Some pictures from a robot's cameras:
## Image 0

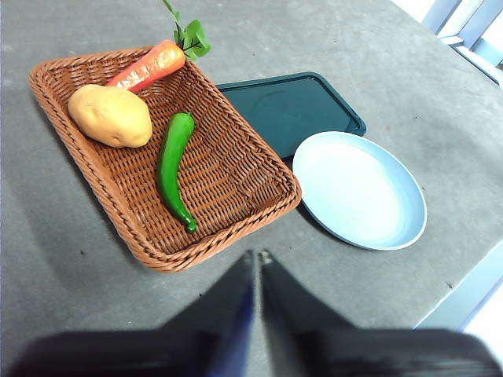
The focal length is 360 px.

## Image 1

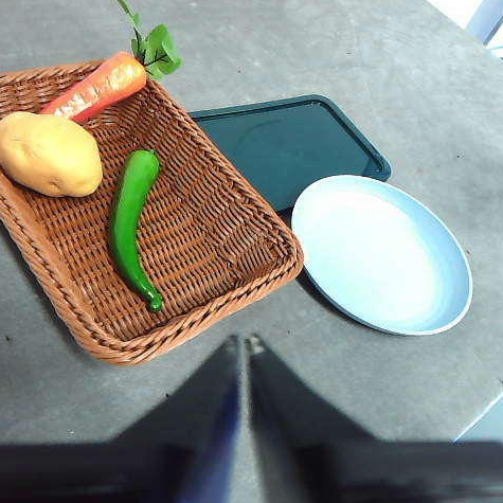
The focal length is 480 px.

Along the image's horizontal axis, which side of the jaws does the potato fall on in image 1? left
